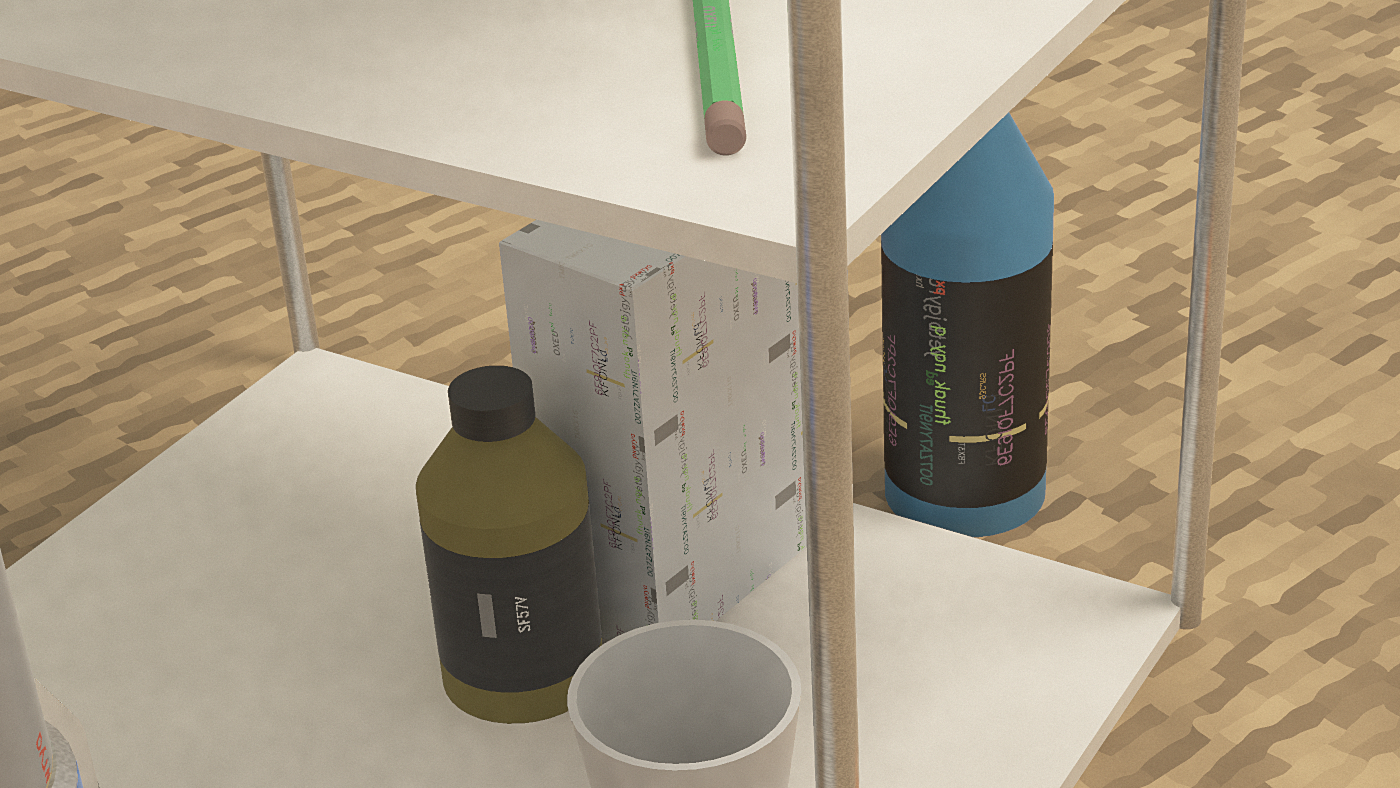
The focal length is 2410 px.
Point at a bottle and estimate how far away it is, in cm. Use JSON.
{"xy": [970, 342], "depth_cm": 94.3}
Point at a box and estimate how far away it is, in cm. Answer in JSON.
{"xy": [665, 414], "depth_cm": 86.7}
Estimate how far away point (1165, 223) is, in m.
1.209
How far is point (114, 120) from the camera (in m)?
1.377
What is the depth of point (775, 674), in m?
0.793
